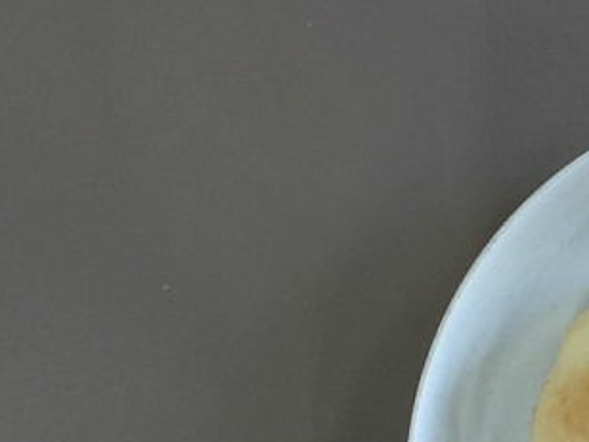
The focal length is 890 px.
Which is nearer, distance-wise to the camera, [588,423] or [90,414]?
[588,423]

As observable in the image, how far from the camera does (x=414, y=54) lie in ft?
0.813

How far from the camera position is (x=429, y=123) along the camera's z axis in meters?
0.248

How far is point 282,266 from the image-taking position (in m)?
0.250

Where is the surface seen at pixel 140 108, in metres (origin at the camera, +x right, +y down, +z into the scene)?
(-0.042, -0.031, 0.252)

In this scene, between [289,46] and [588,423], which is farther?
[289,46]

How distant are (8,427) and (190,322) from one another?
57 mm

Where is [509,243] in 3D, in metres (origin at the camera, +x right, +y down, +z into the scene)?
(0.054, 0.006, 0.222)

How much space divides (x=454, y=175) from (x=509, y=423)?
71 mm

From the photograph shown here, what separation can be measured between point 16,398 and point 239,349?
62 mm

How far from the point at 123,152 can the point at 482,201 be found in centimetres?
10.1

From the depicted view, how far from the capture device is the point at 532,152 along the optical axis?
0.810 ft

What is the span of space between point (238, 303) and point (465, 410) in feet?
0.227

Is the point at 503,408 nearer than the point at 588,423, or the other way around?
the point at 588,423

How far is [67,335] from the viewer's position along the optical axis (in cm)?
25.3

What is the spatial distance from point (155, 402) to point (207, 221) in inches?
2.06

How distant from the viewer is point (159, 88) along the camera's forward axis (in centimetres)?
25.1

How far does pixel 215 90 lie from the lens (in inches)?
9.87

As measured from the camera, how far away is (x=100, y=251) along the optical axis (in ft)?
0.828

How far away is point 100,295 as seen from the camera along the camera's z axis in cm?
25.3

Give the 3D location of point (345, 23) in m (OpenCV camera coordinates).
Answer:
(0.014, -0.055, 0.249)
